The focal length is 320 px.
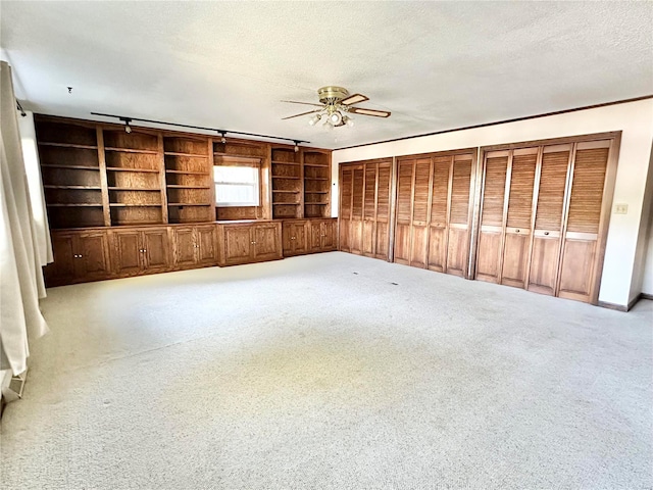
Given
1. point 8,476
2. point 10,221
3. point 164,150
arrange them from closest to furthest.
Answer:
point 8,476, point 10,221, point 164,150

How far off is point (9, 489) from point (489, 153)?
6176mm

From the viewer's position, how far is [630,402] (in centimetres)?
224

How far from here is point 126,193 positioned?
19.0 feet

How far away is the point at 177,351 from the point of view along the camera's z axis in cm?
288

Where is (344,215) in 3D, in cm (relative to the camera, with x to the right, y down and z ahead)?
(45, -73, 799)

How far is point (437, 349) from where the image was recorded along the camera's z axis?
2957 millimetres

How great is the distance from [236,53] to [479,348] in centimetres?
343

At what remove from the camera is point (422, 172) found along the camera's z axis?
6.12 m

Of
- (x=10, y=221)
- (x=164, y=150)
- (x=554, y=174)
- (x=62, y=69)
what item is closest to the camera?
(x=10, y=221)

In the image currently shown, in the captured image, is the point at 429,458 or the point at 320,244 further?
the point at 320,244

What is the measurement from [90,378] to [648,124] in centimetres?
630

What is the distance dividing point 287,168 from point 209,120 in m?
2.71

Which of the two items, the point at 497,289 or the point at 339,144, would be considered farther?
the point at 339,144

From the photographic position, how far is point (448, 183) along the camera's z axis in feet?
18.9

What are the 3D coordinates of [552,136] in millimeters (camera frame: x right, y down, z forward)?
(3204, -1541, 4484)

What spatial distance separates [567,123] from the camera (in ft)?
14.2

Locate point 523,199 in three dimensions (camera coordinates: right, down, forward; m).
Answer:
(3.01, -0.69, 4.82)

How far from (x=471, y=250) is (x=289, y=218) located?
4133 millimetres

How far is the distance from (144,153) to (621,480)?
22.9ft

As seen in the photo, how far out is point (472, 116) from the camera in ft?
15.4

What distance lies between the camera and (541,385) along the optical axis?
2.41 meters

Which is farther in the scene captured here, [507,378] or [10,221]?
[507,378]
